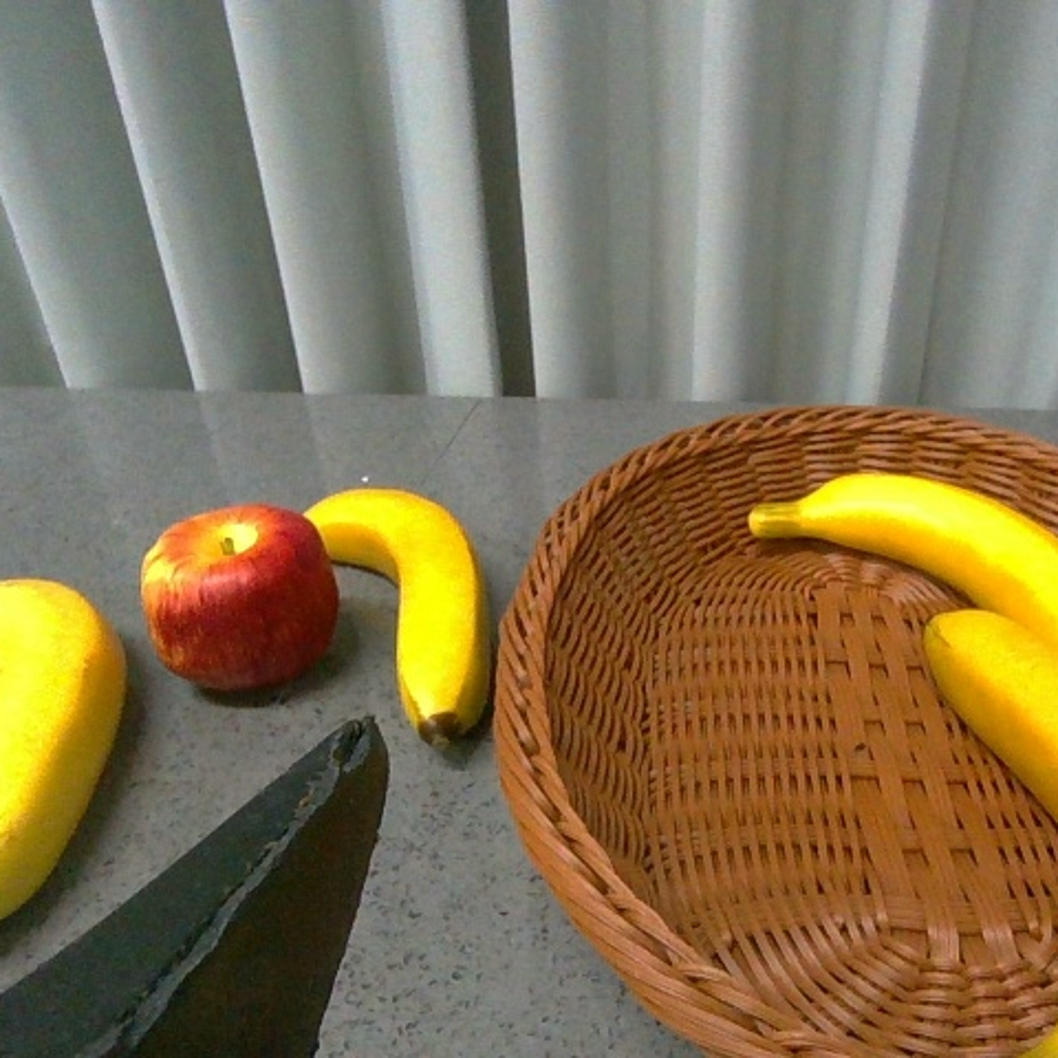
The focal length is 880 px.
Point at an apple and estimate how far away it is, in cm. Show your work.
Pixel: (236, 578)
Edges: (218, 509), (262, 686)
Size in the image = √((262 − 218)² + (686 − 509)²) = 182 px
Actual size ≈ 7.4 cm
Depth = focal length × actual size / size in the image = 880 × 7.4 / 182 = 35.8 cm
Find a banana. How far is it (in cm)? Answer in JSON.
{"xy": [16, 783], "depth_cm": 26.7}
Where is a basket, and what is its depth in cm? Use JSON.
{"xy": [752, 799], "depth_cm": 29.0}
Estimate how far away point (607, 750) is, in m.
0.290
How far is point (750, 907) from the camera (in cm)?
25.5
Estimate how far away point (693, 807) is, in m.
0.286
